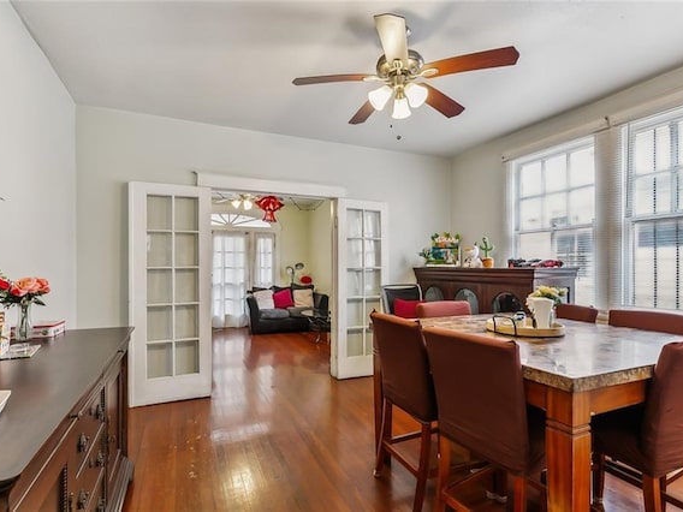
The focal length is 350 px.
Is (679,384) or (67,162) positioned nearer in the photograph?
(679,384)

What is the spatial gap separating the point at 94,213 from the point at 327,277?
15.1 feet

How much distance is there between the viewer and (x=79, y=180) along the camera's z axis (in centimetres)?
309

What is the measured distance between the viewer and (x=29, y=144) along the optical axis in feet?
6.84

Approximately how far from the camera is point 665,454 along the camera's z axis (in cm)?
140

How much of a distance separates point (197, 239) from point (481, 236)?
11.0 ft

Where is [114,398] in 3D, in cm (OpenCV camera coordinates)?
(-117, 74, 177)

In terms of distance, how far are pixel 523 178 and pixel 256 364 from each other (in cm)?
395

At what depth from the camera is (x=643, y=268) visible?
3006 millimetres

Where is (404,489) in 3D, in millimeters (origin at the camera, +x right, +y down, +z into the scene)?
(363, 1364, 2064)

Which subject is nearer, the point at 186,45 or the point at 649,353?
the point at 649,353

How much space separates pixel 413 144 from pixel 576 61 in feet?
6.40

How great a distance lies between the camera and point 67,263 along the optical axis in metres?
2.88

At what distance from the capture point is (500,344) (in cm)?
132

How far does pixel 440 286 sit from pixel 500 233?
93cm

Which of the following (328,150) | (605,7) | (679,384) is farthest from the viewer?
(328,150)

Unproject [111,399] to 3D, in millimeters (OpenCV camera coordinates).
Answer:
(-1124, 700, 1668)

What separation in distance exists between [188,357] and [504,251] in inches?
144

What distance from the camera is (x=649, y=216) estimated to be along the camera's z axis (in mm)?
2953

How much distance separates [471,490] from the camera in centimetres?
206

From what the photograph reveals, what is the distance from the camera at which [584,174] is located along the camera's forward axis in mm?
3462

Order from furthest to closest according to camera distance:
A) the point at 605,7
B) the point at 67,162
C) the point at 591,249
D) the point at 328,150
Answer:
the point at 328,150 > the point at 591,249 > the point at 67,162 > the point at 605,7

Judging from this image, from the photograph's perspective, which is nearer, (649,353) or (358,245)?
(649,353)
